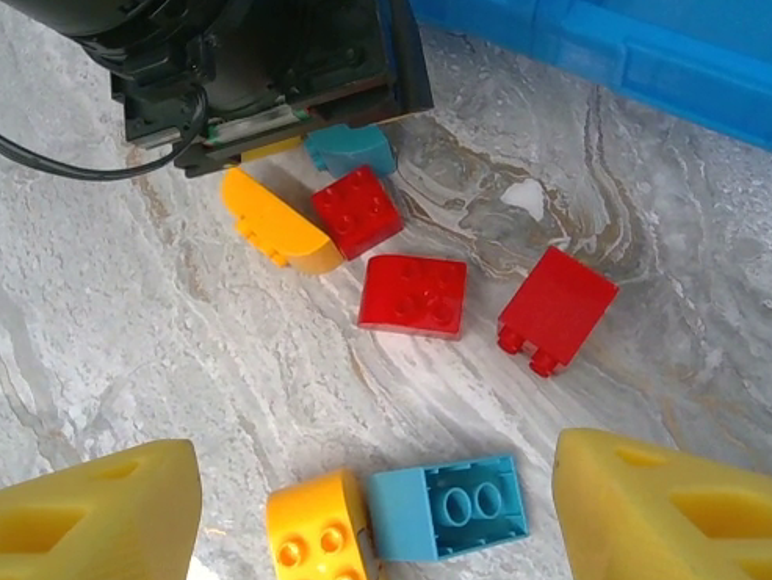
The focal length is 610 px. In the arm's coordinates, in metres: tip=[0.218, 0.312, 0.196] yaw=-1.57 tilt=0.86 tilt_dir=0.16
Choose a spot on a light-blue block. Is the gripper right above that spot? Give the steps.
Light-blue block: at (450, 507)
Where the gripper would land: (450, 481)
Gap right in the picture ≈ -0.001 m
Gap up in the picture ≈ -0.010 m
Picture right, in the arm's axes = (cos(yaw), sin(yaw)) = (cos(-1.57), sin(-1.57)) = (0.001, -1.000)
Picture up, in the arm's axes = (-sin(yaw), cos(yaw)) = (1.000, 0.001)
Move = gap right × picture right + gap up × picture up = -0.001 × (0.001, -1.000) + (-0.010) × (1.000, 0.001) = (-0.010, 0.001) m
Target = tip + move = (0.218, 0.312) + (-0.010, 0.001) = (0.208, 0.313) m
Distance to move = √((-0.010)² + 0.001²) = 0.010 m
Lined up (within 0.02 m)? 0.010 < 0.02, so yes
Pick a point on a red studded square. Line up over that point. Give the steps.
Red studded square: at (414, 293)
Where the gripper would land: (450, 481)
Gap right in the picture ≈ -0.011 m
Gap up in the picture ≈ 0.075 m
Picture right, in the arm's axes = (cos(yaw), sin(yaw)) = (cos(-1.57), sin(-1.57)) = (0.001, -1.000)
Picture up, in the arm's axes = (-sin(yaw), cos(yaw)) = (1.000, 0.001)
Move = gap right × picture right + gap up × picture up = -0.011 × (0.001, -1.000) + 0.075 × (1.000, 0.001) = (0.075, 0.011) m
Target = tip + move = (0.218, 0.312) + (0.075, 0.011) = (0.293, 0.323) m
Distance to move = √(0.075² + 0.011²) = 0.076 m
Lined up before the move (within 0.02 m)? 0.076 ≥ 0.02, so no
